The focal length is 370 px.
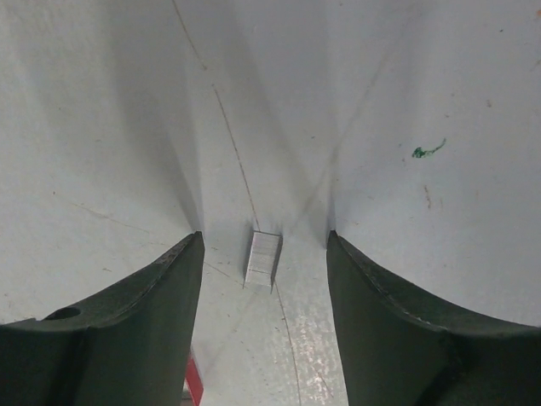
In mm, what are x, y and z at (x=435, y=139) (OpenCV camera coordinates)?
(59, -23, 131)

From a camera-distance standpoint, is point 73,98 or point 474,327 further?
point 73,98

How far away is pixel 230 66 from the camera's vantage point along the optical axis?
126mm

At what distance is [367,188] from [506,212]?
0.055m

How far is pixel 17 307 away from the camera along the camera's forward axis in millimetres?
181

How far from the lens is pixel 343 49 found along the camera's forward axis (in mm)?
121

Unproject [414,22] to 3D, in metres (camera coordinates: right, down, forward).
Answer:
(0.046, -0.057, 0.116)

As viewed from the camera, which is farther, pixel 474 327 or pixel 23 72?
pixel 23 72

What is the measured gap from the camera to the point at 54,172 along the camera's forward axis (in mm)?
148

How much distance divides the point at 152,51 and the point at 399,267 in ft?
0.417

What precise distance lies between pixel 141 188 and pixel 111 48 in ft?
0.172

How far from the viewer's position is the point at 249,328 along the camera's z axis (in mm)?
176

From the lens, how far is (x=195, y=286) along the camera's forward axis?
0.439ft

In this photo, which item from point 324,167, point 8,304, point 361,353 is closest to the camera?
point 361,353

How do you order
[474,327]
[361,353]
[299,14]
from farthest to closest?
[299,14], [361,353], [474,327]

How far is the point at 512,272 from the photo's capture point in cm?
15.2

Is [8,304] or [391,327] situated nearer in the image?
[391,327]

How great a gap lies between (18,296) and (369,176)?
175 millimetres

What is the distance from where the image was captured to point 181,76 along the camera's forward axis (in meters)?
0.128

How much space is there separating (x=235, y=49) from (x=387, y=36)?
0.163ft

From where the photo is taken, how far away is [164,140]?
139mm

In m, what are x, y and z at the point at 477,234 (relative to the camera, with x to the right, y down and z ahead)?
(0.082, 0.013, 0.146)

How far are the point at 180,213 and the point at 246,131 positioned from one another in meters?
0.045
